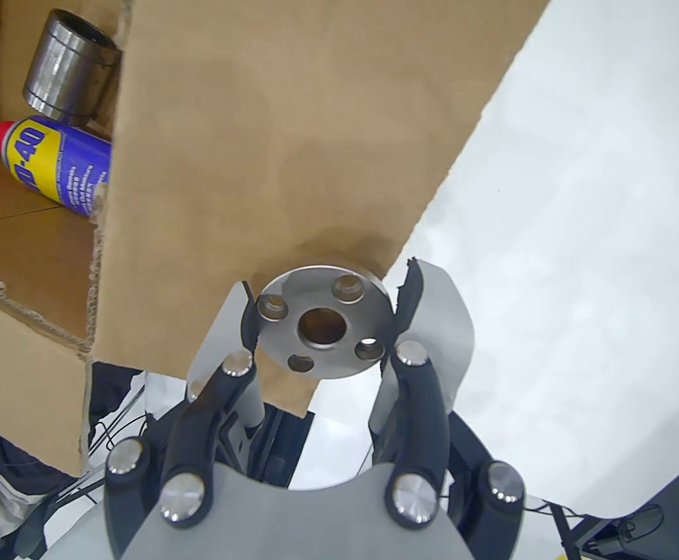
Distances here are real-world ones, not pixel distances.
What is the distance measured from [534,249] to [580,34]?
0.144 metres

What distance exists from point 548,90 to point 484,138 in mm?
48

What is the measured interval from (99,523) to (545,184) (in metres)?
0.593

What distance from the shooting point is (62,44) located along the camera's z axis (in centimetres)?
19.4

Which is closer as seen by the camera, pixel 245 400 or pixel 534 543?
pixel 245 400

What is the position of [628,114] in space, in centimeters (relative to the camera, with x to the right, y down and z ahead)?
(19.3, -11.0, 20.4)

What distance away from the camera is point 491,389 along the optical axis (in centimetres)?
30.0

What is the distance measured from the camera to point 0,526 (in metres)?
0.554

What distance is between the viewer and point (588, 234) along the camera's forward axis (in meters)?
0.236

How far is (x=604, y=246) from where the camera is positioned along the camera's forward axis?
238 mm

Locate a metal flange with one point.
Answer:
(348,331)

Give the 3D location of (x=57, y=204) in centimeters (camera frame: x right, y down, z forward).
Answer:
(-25.2, -6.8, 24.6)

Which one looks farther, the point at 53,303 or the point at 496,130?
the point at 496,130

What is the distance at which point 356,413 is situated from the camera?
33.2 cm

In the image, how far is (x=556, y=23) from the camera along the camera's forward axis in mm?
193

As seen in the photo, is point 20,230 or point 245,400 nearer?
point 245,400

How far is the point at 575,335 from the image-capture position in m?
0.267

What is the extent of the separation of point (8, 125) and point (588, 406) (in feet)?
1.887
